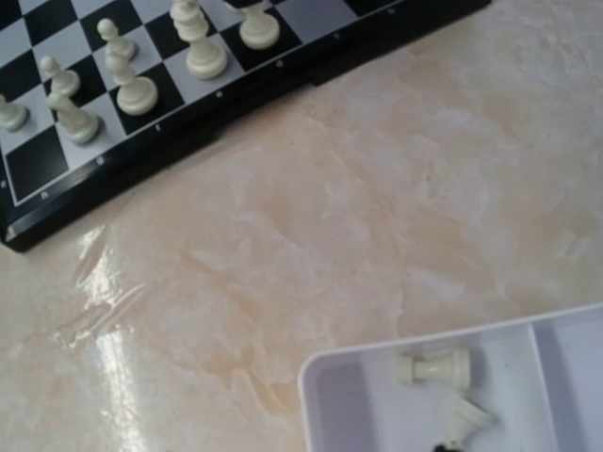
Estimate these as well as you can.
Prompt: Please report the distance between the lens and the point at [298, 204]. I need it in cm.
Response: 21.2 cm.

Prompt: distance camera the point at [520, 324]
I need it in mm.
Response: 174 mm.

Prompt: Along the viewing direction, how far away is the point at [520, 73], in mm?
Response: 224 mm.

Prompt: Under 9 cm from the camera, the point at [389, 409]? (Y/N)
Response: N.

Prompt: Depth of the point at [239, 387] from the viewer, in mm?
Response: 188 mm.

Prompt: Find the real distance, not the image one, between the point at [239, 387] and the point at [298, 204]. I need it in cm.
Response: 8.2 cm.

